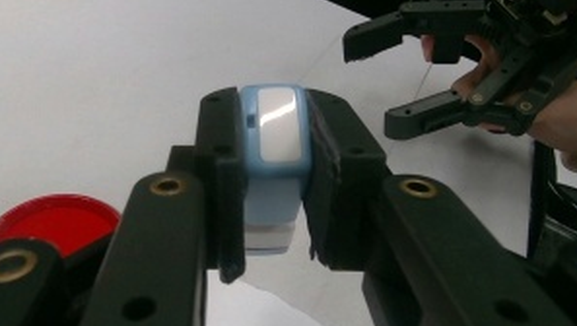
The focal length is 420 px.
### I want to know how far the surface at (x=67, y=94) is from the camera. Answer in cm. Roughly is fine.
~28cm

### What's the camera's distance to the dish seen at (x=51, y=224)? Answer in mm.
~206mm

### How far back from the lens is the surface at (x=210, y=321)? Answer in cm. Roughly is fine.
~21cm

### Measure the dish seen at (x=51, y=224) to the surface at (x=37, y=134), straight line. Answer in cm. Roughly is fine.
~8cm

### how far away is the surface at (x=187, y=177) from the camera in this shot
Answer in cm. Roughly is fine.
~8cm

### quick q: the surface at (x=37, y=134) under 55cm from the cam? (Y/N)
Y

